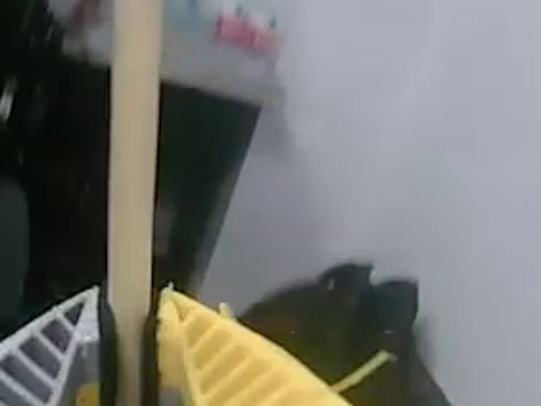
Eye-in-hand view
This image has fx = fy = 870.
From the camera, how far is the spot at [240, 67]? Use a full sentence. Relative to the camera, the spot at [240, 67] sits at a depth of 5.8 feet.
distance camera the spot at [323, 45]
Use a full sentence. In camera coordinates, the spot at [323, 45] has a depth of 5.6 feet.
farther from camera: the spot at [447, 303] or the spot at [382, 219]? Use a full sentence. Given the spot at [447, 303] and the spot at [382, 219], the farther one from the lens is the spot at [382, 219].
